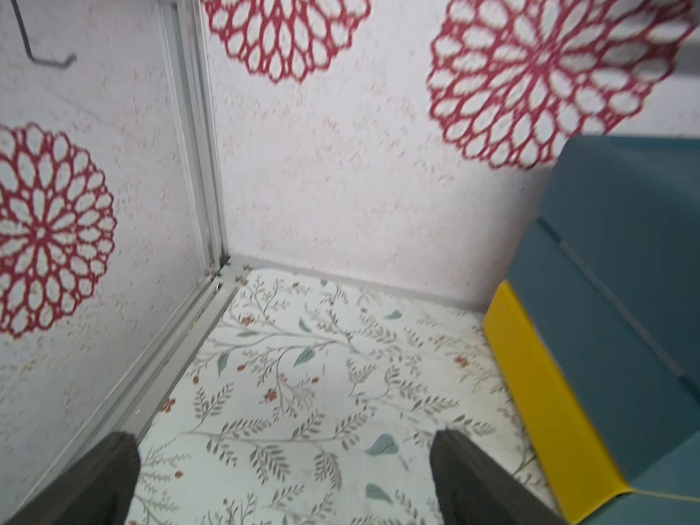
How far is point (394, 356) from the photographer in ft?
1.278

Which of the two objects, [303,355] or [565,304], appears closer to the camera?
[565,304]

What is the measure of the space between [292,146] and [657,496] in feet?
1.413

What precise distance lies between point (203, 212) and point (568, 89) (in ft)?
1.442

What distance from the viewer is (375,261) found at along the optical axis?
0.502 metres

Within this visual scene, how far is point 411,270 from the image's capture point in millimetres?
501

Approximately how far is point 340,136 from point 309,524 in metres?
0.376

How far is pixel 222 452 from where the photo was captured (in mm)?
279

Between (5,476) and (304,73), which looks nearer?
(5,476)

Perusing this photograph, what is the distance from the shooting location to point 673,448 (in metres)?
0.221

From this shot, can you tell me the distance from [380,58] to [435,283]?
288 mm

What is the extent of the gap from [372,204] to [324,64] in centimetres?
17.2

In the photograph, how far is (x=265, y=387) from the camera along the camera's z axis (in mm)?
335

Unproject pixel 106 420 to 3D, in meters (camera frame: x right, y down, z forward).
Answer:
(-0.251, 0.154, 0.301)

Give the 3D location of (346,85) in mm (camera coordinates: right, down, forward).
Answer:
(-8, -192, 385)

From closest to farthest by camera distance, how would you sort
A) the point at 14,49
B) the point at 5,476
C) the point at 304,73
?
the point at 14,49
the point at 5,476
the point at 304,73

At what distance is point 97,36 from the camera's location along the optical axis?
242 mm

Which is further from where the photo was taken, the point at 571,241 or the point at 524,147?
the point at 524,147

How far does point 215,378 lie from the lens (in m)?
0.335

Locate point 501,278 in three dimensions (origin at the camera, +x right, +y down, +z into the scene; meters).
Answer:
(0.197, 0.021, 0.484)

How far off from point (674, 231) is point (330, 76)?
319mm

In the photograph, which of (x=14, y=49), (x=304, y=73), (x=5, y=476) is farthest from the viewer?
(x=304, y=73)

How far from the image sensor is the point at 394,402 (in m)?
0.345
